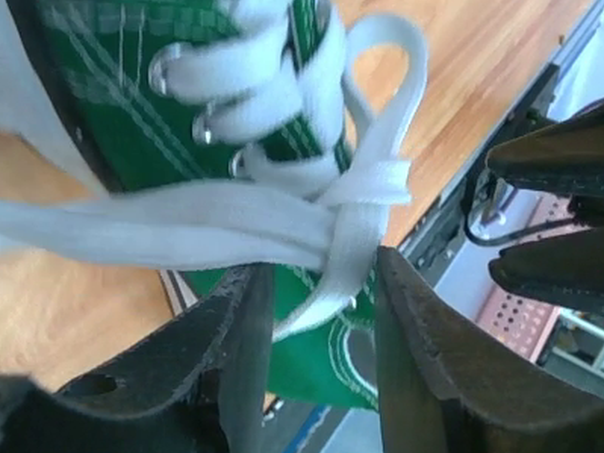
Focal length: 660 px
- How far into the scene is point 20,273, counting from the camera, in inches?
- 6.5 in
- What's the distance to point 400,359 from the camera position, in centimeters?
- 9.5 cm
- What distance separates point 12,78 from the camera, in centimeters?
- 10.8 cm
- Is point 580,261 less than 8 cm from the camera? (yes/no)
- no
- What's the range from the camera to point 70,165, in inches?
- 5.3 in
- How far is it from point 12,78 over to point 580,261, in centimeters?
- 12.5 cm
